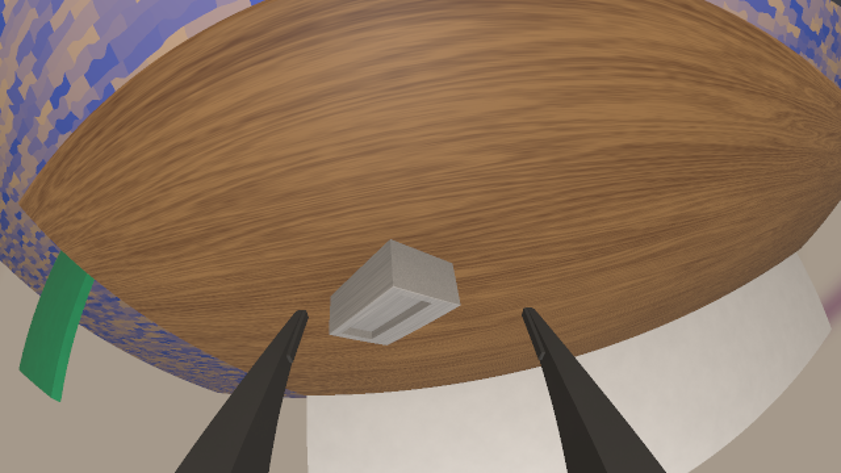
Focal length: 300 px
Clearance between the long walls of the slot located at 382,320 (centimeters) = 2.6
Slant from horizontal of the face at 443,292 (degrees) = 89
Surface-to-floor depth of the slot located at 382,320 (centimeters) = 0.6
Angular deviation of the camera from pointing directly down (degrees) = 52
